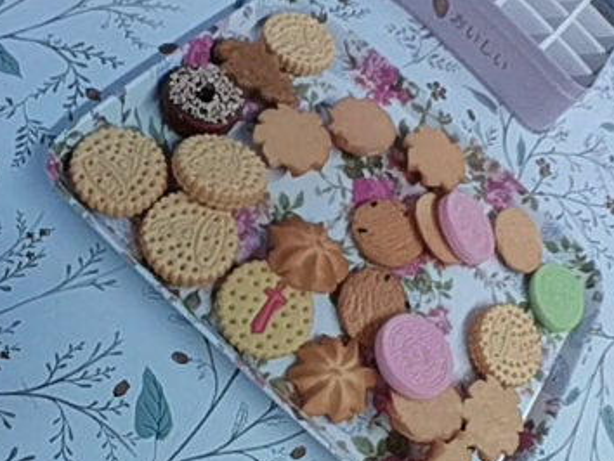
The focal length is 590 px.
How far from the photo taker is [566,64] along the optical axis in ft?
1.323

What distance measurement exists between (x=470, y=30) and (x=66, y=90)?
279 millimetres

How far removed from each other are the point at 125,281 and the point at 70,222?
41 millimetres

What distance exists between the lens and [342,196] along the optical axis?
326mm

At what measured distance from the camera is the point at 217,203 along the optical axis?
280 millimetres

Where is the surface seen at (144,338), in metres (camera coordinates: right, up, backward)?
(-0.074, -0.050, -0.260)

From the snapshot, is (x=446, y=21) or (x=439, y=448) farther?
(x=446, y=21)

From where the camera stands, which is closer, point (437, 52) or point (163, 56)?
point (163, 56)

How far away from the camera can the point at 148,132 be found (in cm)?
30.2

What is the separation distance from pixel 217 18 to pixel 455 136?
0.551 ft

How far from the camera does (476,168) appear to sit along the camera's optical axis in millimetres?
372

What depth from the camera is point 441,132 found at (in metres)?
0.360

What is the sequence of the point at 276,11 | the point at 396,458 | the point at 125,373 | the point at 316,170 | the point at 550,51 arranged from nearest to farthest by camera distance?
the point at 125,373 < the point at 396,458 < the point at 316,170 < the point at 276,11 < the point at 550,51

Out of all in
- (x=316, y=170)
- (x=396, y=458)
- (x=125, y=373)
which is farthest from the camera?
(x=316, y=170)

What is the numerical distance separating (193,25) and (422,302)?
0.214 m

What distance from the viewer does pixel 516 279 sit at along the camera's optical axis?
1.146 ft

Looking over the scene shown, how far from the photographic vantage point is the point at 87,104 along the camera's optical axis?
0.299 m

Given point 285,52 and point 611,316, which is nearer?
point 285,52

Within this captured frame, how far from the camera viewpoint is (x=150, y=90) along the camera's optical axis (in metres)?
0.307

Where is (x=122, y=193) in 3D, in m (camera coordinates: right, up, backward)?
(-0.087, 0.018, -0.269)

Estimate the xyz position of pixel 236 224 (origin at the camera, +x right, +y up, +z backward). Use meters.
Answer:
(-0.035, 0.003, -0.296)

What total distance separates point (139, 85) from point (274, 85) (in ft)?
0.250

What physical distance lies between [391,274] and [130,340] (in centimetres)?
13.7
